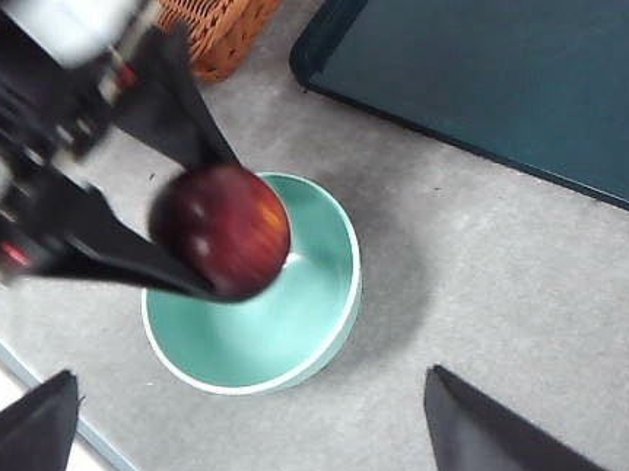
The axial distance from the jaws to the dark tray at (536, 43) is 29 centimeters.
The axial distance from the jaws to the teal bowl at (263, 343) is 21 centimeters.
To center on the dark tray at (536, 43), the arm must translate right.
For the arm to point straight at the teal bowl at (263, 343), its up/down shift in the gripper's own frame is 12 centimeters down.
